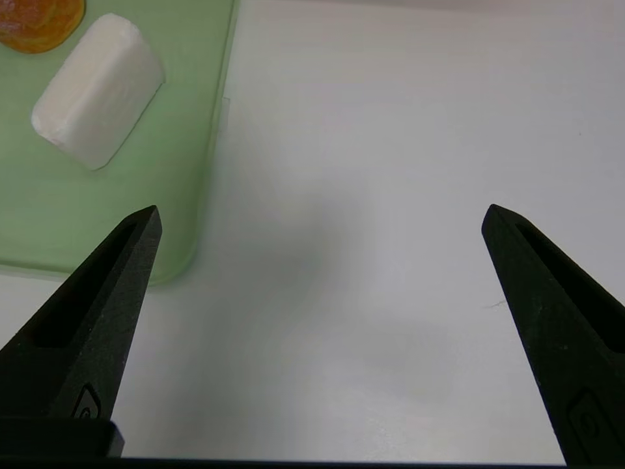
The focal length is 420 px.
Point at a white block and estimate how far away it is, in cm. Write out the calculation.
Position in the image: (108, 79)
Opposite edges: (61, 149), (140, 33)
Apparent span = sqrt((140 - 61)^2 + (149 - 33)^2) = 140 px
True span ≈ 8.3 cm
Distance = focal length * true span / apparent span = 420 * 8.3 / 140 = 24.9 cm
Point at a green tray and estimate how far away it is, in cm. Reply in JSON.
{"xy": [24, 215], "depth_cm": 28.9}
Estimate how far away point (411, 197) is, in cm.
28.1
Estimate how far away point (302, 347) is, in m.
0.266
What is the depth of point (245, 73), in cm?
30.4
